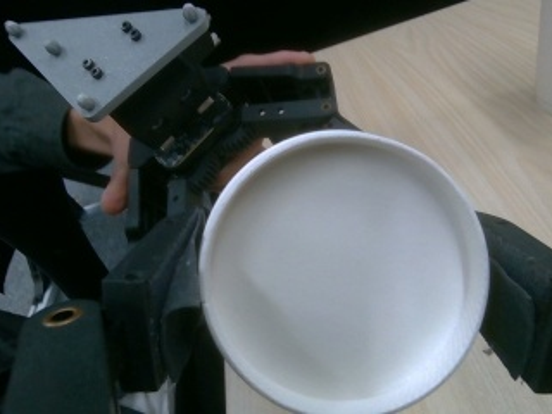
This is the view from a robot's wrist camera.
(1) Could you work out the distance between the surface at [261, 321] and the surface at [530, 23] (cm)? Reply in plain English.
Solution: It comes to 47.2 centimeters.
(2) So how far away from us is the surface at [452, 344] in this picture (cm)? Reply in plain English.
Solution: Close to 7.9 centimeters.
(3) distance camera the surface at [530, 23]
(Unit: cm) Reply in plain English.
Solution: I'd say 39.0 centimeters.
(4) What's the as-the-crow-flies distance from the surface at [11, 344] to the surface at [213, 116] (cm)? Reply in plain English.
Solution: Best guess: 28.4 centimeters.
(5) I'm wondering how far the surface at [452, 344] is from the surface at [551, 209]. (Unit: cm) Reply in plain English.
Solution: It's about 21.7 centimeters.
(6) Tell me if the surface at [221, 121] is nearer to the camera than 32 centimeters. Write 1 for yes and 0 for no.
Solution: 1
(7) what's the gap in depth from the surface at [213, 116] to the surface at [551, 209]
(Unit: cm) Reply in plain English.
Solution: Something like 4.8 centimeters.
